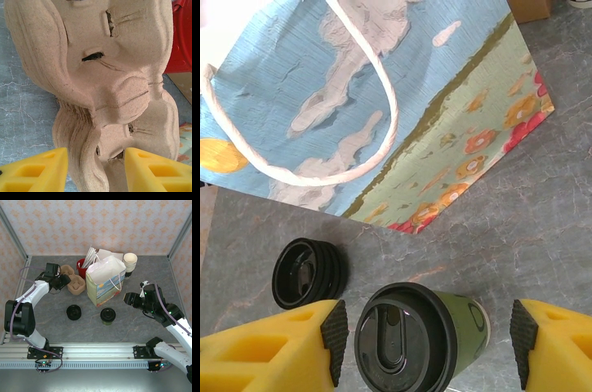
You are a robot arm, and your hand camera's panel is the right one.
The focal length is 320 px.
The takeout coffee seen at (408, 347) is positioned to the gripper's left.
Counting only the direction the gripper points, the takeout coffee seen at (408, 347) is ahead of the jaw tips by 9 centimeters.
